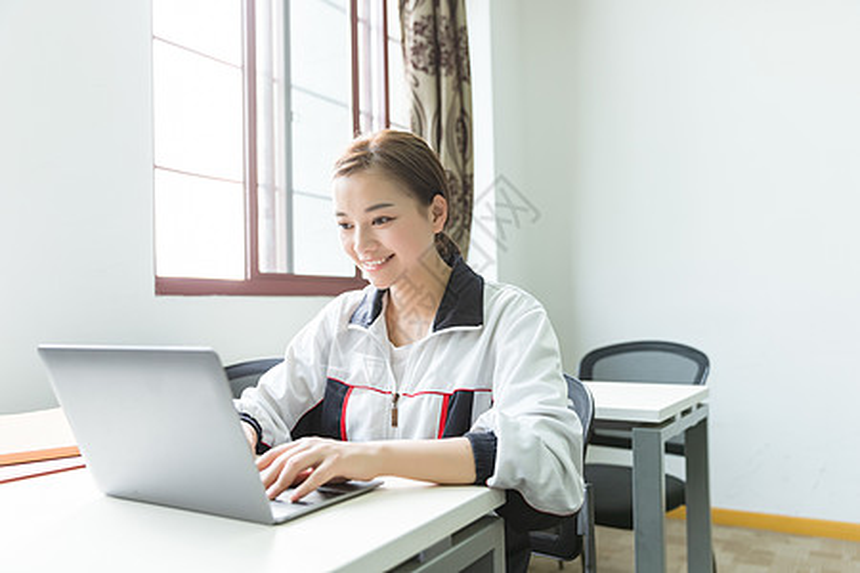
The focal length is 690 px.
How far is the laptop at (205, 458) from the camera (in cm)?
71.5
